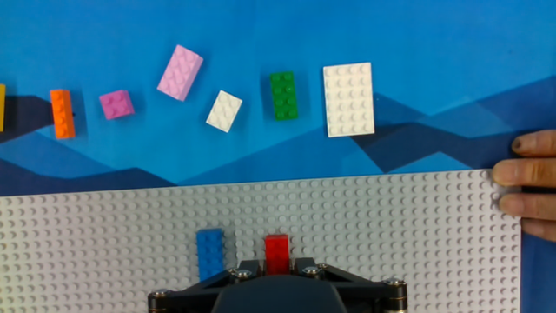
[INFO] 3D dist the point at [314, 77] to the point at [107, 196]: 17 centimeters
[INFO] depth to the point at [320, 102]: 27 centimeters
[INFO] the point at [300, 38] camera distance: 27 centimeters
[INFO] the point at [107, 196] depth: 28 centimeters
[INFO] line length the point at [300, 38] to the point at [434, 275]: 20 centimeters
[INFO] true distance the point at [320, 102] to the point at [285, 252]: 11 centimeters
